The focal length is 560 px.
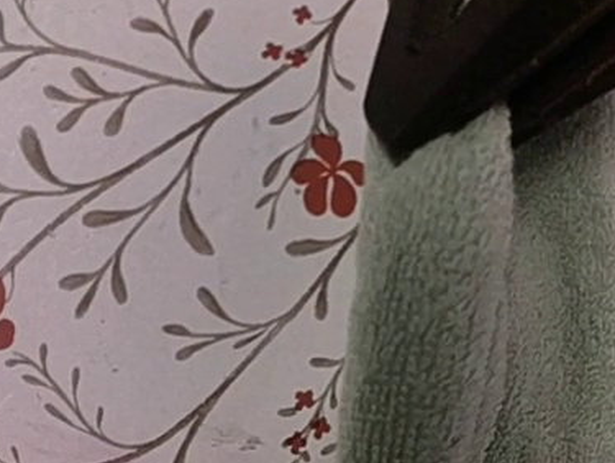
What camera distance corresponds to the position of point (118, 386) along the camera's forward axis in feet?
0.313

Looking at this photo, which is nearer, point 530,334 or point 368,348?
point 368,348

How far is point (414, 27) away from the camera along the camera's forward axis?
80 millimetres

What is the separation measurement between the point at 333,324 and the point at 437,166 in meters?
0.039

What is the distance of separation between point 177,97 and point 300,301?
44mm

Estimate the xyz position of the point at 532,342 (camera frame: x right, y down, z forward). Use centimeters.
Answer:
(4.4, 2.2, 10.4)

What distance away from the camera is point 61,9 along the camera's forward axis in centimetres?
9.8

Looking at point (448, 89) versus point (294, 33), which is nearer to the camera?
point (448, 89)

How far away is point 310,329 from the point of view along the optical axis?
10.3 cm

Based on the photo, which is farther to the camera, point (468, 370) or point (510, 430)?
point (510, 430)

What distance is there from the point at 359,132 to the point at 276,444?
62 millimetres

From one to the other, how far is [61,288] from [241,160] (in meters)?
0.041

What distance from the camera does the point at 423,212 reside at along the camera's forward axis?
0.078m

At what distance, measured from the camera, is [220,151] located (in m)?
0.103

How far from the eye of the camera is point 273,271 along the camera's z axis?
4.05 inches

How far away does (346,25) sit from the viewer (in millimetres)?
110

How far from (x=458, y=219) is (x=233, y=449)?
59mm

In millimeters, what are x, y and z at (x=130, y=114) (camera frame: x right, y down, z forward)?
(-33, -21, 100)

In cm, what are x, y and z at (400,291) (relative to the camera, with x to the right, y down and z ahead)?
(1.3, 0.8, 7.6)

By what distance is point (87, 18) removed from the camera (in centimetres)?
9.9
